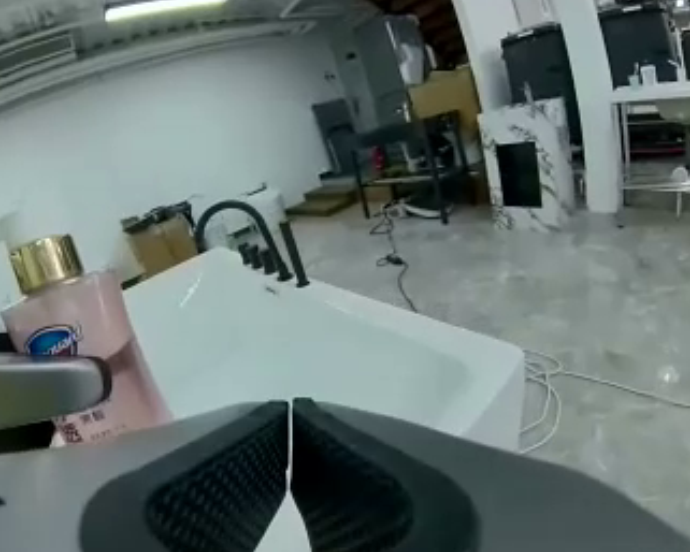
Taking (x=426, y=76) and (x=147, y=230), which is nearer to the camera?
(x=147, y=230)

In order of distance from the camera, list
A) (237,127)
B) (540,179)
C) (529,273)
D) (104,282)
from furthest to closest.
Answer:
1. (237,127)
2. (540,179)
3. (529,273)
4. (104,282)

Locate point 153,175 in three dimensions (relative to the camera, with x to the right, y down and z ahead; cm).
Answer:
(-220.1, -115.3, 323.0)

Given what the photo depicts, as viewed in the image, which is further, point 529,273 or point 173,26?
point 173,26

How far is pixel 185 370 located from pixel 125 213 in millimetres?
2792

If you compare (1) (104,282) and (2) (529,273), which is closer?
(1) (104,282)

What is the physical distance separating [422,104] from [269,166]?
222.2 centimetres

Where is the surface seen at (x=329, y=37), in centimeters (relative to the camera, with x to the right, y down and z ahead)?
(-12.5, -367.8, 426.7)

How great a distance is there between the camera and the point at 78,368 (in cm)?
11.5

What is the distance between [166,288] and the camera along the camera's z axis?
1.316 meters

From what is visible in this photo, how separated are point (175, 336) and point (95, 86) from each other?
3385 mm

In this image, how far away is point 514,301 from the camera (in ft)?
4.835

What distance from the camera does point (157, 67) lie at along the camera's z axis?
296.5cm

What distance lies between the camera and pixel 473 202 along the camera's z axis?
2803 mm

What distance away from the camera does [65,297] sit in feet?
0.413

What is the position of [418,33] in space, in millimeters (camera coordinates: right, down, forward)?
(871, -2560, 2944)

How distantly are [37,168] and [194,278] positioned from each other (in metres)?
3.009

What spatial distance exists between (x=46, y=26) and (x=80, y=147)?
1.342 m

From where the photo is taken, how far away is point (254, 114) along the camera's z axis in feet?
12.567

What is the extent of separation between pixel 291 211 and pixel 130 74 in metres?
2.658

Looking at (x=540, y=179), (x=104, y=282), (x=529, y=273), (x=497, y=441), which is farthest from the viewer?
(x=540, y=179)

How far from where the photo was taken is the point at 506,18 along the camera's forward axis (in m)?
2.450

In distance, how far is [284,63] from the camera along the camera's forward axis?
3929mm
